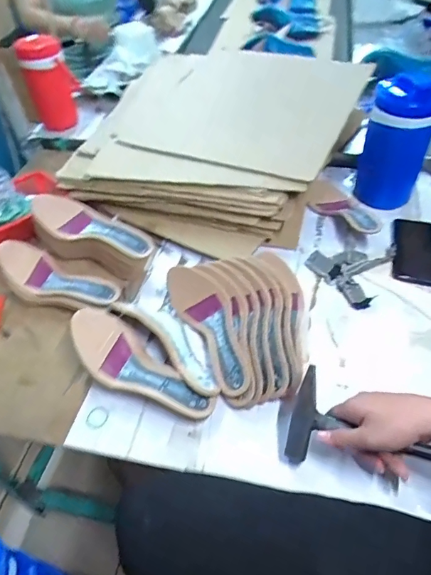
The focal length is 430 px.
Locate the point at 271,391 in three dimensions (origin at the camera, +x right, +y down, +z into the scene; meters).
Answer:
(0.081, 0.150, 0.624)

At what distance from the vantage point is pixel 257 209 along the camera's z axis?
0.828 meters

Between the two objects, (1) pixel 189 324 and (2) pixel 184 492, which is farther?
(1) pixel 189 324

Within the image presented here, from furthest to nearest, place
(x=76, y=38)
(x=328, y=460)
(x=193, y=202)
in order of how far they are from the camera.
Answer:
1. (x=76, y=38)
2. (x=193, y=202)
3. (x=328, y=460)

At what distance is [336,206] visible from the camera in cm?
91.0

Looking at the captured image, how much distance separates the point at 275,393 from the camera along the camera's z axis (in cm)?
62.4

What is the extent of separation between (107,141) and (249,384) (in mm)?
666

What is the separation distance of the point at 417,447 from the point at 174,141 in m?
1.376

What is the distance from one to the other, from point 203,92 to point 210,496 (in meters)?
1.178

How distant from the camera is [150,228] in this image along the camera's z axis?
2.959ft

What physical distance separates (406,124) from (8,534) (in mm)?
1483

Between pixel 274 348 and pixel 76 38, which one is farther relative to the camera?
pixel 76 38

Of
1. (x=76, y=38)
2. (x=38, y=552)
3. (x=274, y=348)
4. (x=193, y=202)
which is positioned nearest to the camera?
(x=274, y=348)

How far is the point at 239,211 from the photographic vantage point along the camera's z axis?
0.836 meters

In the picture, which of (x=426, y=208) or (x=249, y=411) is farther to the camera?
(x=426, y=208)

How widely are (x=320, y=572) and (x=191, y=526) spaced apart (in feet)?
0.473

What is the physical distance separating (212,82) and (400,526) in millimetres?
1200

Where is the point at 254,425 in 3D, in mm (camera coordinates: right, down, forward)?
(55, 190, 595)

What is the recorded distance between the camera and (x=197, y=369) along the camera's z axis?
640 millimetres

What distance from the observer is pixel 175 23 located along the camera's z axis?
5.897 feet

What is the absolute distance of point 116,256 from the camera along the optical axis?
0.795 m

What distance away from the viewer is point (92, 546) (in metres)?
1.286

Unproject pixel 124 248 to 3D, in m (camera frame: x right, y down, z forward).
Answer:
(-0.164, -0.071, 0.772)
